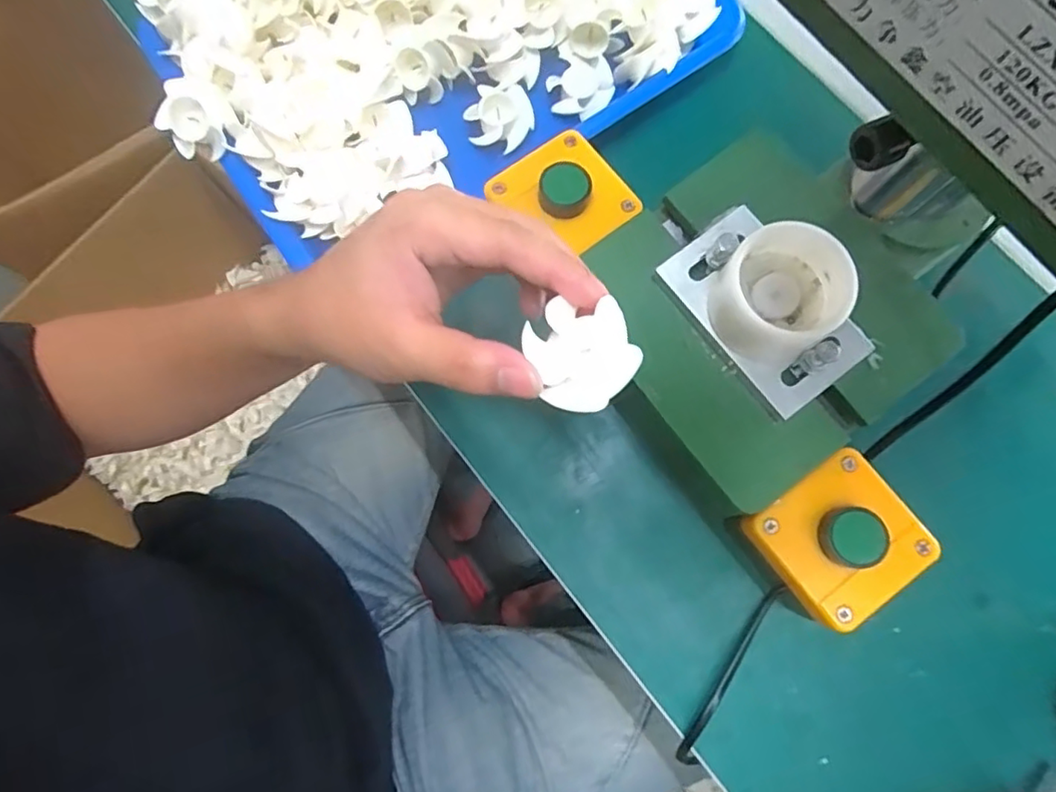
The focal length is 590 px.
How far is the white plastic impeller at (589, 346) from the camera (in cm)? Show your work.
Edges: (522, 352), (642, 353)
Real size ≈ 4.6 cm
Size in the image = √((642 - 522)² + (353 - 352)²) = 120 px
Distance from the camera = focal length × real size / size in the image = 590 × 4.6 / 120 = 22.6 cm
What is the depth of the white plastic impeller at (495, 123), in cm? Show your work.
Edges: (463, 118), (535, 119)
Real size ≈ 4.7 cm
Size in the image = √((535 - 463)² + (119 - 118)²) = 72 px
Distance from the camera = focal length × real size / size in the image = 590 × 4.7 / 72 = 38.5 cm
